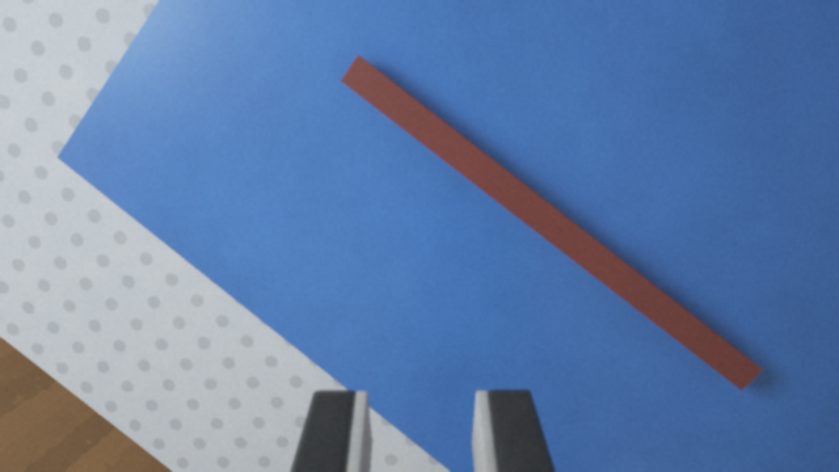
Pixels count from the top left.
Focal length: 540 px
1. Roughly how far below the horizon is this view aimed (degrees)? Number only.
77
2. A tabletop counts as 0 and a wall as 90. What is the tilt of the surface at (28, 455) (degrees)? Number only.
90
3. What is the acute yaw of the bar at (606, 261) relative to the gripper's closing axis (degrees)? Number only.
37
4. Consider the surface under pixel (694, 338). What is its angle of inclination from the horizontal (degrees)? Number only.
0
